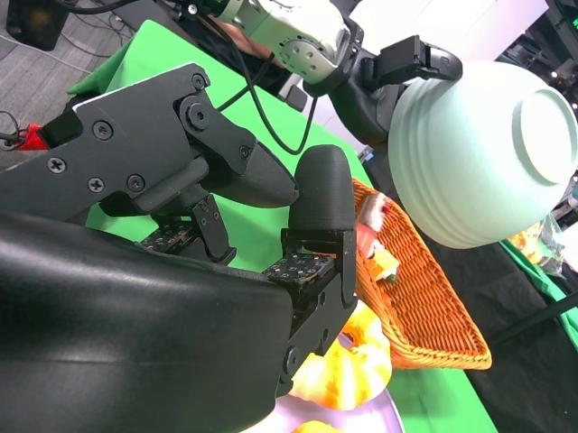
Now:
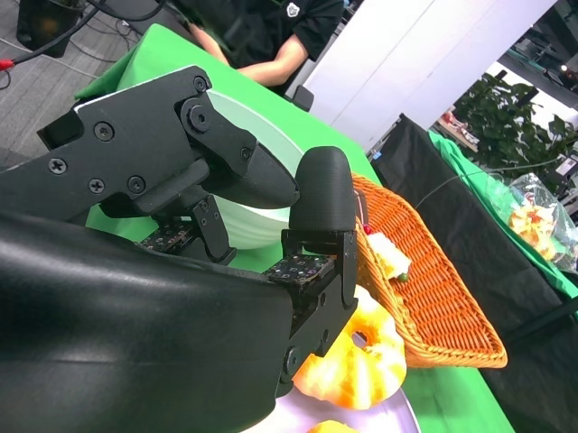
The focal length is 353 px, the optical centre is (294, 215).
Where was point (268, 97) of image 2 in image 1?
[263, 97]
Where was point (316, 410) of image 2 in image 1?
[301, 411]
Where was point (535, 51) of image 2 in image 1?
[526, 57]
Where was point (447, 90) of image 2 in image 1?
hidden
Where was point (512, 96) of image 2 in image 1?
hidden
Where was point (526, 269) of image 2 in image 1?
[514, 272]
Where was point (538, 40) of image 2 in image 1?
[530, 46]
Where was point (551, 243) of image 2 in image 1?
[538, 246]
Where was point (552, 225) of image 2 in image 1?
[539, 229]
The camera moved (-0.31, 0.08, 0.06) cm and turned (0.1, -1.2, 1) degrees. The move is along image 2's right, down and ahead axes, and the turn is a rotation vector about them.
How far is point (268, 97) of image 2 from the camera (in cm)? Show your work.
In image 1: (263, 97)
Lens distortion: small
With the camera's turn undone = (263, 97) rotated by (-0.1, 1.2, -1) degrees = (268, 98)
Parallax in y = 98 - 97 = 1 px, too small to triangulate
Estimated depth ≈ 80.8 cm
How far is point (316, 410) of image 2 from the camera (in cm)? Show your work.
In image 1: (301, 411)
Lens distortion: small
With the camera's turn undone = (301, 411) rotated by (-0.1, 1.2, -1) degrees = (312, 412)
Parallax in x = 312 - 316 = -4 px, too small to triangulate
Estimated depth ≈ 28.9 cm
